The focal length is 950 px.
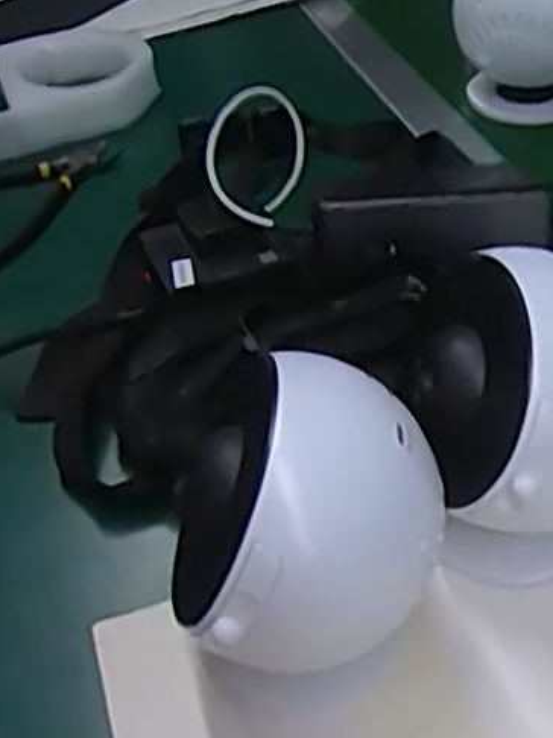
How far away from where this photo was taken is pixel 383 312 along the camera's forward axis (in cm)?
49.0

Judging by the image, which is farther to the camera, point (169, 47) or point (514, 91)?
point (169, 47)

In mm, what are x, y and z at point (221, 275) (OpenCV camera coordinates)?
(-30, -51, 509)

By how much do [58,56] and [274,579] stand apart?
56.5cm

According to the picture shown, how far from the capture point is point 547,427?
32.8 centimetres

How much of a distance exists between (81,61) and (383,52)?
0.288 meters

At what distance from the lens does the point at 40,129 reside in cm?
69.8

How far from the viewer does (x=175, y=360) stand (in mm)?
490

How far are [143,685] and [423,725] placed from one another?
106mm

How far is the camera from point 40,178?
0.664 metres

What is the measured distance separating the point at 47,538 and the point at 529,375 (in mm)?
240

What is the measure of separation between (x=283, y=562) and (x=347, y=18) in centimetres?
82.8

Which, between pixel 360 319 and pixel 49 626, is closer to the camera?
pixel 49 626

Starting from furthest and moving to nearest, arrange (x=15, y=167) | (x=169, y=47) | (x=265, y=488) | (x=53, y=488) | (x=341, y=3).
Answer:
1. (x=341, y=3)
2. (x=169, y=47)
3. (x=15, y=167)
4. (x=53, y=488)
5. (x=265, y=488)

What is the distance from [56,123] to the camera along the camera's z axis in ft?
2.282

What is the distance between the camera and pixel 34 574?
43.6 centimetres

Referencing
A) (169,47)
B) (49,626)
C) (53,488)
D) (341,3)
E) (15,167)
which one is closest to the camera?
(49,626)

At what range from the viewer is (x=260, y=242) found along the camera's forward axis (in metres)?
0.520

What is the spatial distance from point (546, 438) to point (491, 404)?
27 millimetres

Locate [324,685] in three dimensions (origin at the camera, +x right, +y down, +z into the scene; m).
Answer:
(0.018, 0.118, 0.365)

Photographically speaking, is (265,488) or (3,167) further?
(3,167)

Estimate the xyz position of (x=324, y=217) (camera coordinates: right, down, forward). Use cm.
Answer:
(2.6, -8.2, 51.4)

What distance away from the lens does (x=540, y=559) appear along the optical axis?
0.398 meters
